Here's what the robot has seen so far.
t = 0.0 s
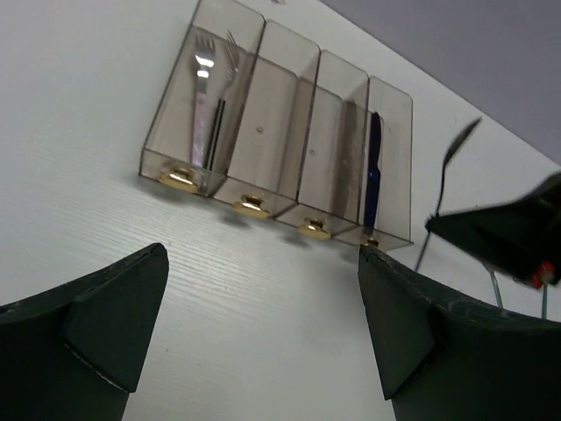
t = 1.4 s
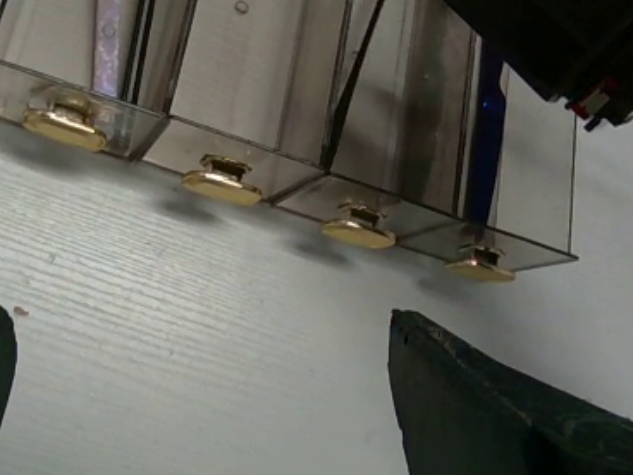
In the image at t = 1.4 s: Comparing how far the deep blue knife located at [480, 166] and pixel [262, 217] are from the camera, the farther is the deep blue knife located at [480, 166].
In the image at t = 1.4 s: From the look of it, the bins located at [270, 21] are forty centimetres from the camera.
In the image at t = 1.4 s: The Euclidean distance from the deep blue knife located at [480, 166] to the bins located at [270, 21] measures sixteen centimetres.
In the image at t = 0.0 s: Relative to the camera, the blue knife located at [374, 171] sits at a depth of fifty centimetres.
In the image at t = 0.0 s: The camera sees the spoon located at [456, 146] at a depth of sixty centimetres.
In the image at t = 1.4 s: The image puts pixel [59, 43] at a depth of thirty-four centimetres.
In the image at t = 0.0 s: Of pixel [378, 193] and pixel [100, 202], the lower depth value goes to pixel [100, 202].
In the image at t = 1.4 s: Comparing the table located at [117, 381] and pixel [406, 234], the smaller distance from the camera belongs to the table located at [117, 381].
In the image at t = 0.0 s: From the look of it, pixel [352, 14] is fifty-six centimetres from the camera.
